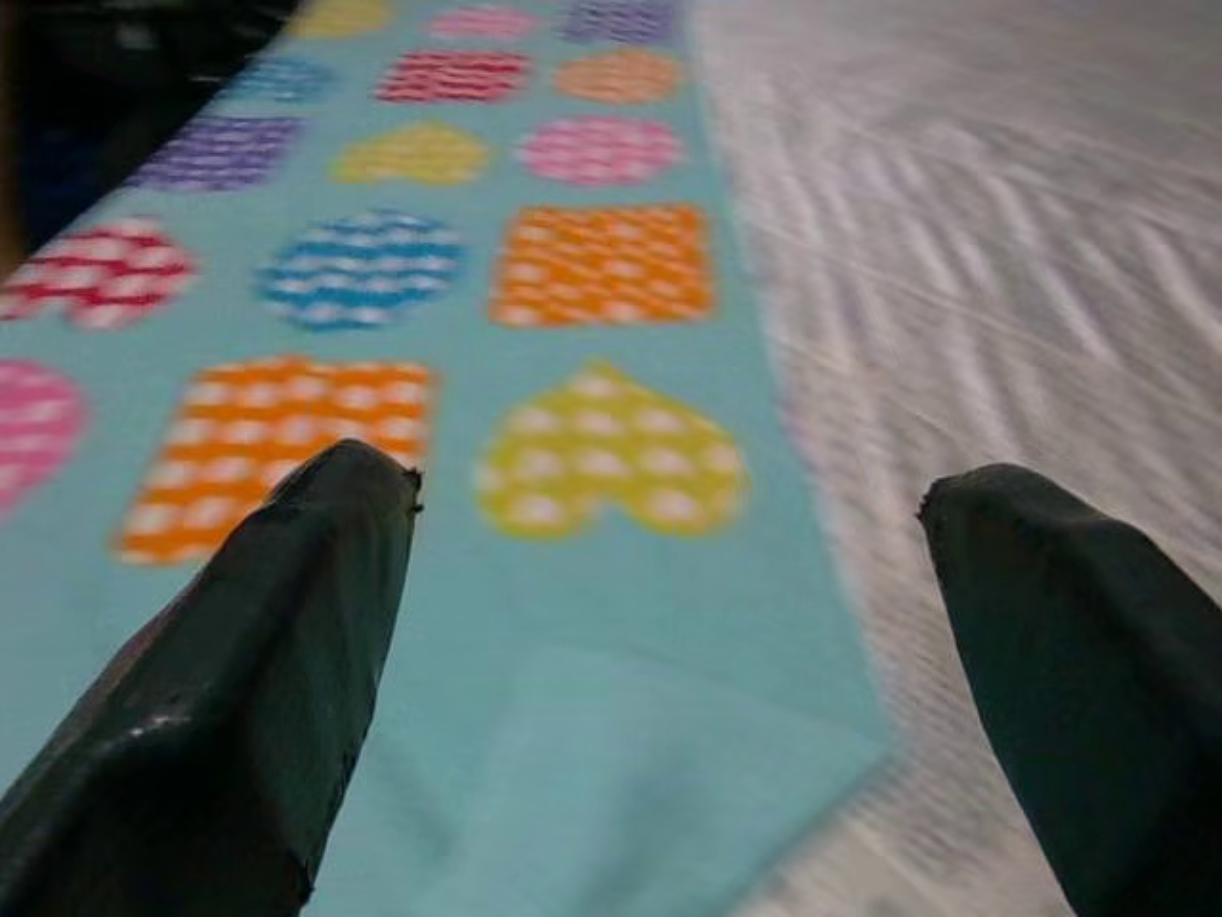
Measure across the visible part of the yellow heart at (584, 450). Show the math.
Physical size: about 12.3 cm
Opposite edges: (486, 453), (736, 446)
Size in the image = sqrt((736 - 486)^2 + (453 - 446)^2) = 250 px
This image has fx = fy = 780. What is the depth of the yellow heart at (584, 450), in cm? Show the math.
Distance from the camera = focal length * physical size / size in the image = 780 * 12.3 / 250 = 38.4 cm
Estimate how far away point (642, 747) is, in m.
0.273
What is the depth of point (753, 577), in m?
0.329
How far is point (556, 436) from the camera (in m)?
0.393
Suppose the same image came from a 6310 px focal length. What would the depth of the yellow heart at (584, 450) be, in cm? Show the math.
Distance from the camera = focal length * physical size / size in the image = 6310 * 12.3 / 250 = 310.5 cm
